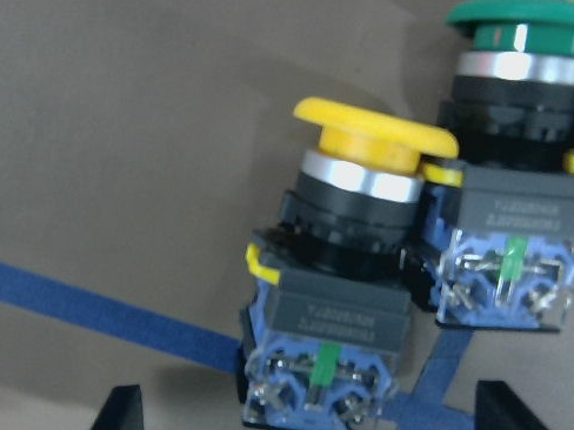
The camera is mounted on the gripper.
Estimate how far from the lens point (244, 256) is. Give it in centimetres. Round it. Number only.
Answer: 15
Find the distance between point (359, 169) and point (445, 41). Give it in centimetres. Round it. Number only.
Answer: 5
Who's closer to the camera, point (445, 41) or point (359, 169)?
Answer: point (359, 169)
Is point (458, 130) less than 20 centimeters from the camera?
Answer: Yes
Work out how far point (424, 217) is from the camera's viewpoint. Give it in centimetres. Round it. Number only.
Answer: 14
